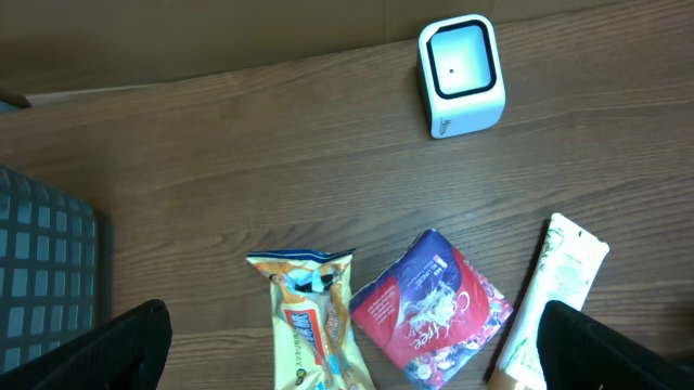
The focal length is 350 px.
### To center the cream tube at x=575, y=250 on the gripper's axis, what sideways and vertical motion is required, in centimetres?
25.6 cm to the right, 15.7 cm down.

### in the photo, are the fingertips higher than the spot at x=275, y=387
Yes.

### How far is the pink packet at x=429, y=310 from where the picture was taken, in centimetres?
35.9 cm.

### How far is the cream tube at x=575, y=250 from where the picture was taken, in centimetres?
39.4 cm.

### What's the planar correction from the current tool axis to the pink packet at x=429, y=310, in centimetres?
8.4 cm to the right, 19.1 cm down.

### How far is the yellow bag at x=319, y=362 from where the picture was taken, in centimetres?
40.0 cm.

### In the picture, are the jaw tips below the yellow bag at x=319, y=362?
No.

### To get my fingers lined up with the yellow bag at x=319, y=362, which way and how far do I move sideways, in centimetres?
3.3 cm to the left.

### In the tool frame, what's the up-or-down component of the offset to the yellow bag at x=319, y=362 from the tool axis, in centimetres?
27.5 cm down.

